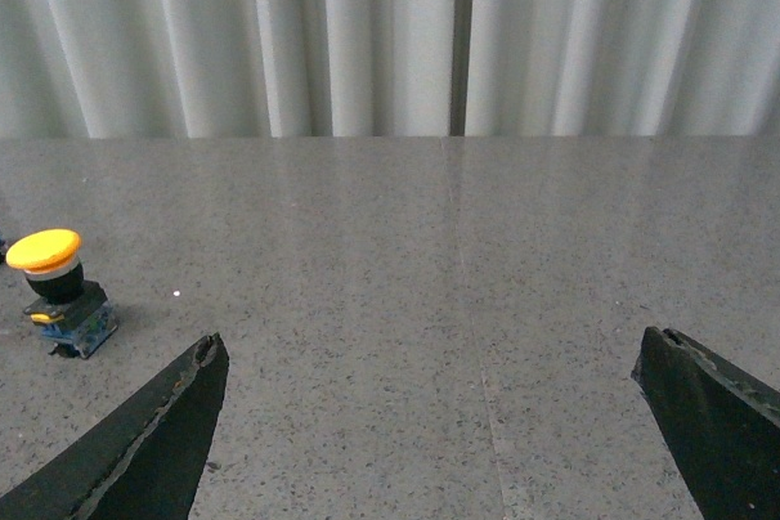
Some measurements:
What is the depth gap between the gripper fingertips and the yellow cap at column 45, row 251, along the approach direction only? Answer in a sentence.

Ignoring sideways offset, the yellow cap at column 45, row 251 is ahead of the fingertips along the gripper's axis by 17.8 centimeters.

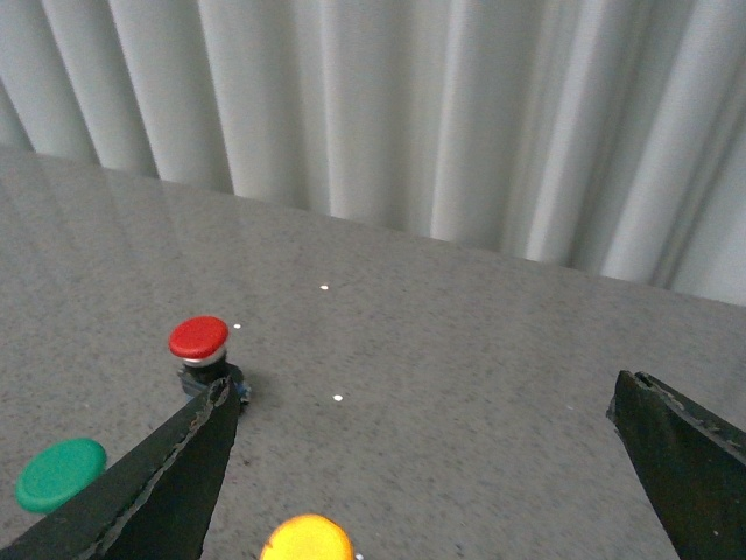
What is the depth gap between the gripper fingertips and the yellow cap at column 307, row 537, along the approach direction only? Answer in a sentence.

Ignoring sideways offset, the yellow cap at column 307, row 537 is ahead of the fingertips along the gripper's axis by 4.4 centimeters.

